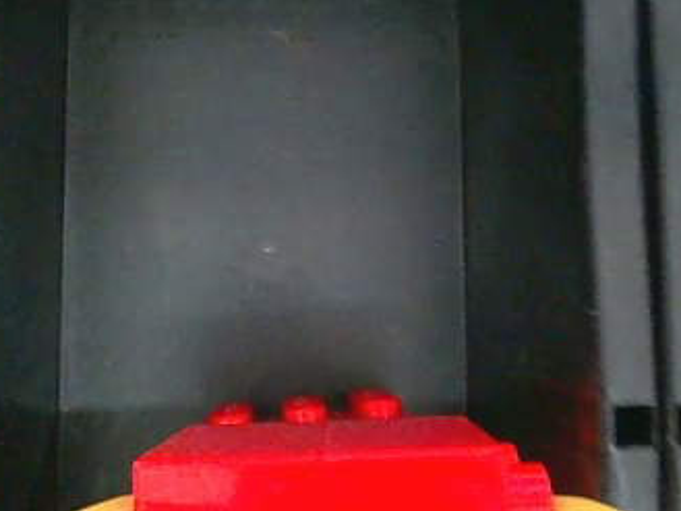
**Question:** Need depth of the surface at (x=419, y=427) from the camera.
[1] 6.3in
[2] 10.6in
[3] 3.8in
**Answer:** 3

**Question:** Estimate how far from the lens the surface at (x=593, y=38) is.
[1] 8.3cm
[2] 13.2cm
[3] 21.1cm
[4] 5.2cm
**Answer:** 2

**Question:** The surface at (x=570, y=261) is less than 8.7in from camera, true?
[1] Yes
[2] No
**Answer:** 1

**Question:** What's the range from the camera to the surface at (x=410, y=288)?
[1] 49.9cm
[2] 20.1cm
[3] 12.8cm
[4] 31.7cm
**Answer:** 2

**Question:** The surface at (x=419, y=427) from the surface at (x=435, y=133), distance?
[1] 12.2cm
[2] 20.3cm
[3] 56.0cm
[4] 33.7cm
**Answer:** 1

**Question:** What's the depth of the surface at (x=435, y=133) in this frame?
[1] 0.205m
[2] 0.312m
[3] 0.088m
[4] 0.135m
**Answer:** 1

